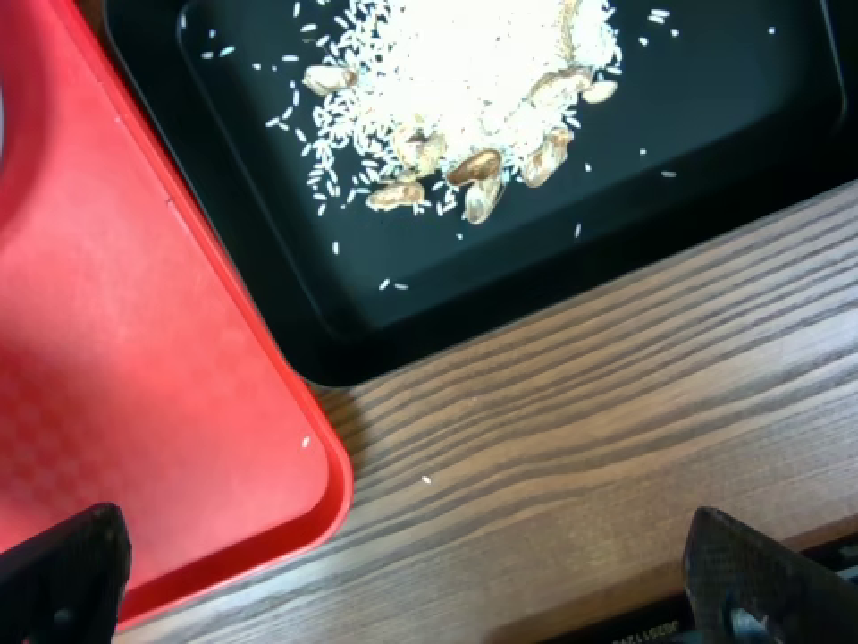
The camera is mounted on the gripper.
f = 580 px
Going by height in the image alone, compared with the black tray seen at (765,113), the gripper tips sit lower.
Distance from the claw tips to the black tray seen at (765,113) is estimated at 248 mm.
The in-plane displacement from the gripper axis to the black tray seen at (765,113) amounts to 152 mm to the right and 50 mm up.
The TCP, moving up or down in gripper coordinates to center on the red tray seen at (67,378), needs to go 83 mm down.
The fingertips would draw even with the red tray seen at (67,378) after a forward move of 191 mm.
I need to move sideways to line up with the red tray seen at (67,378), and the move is 180 mm to the left.
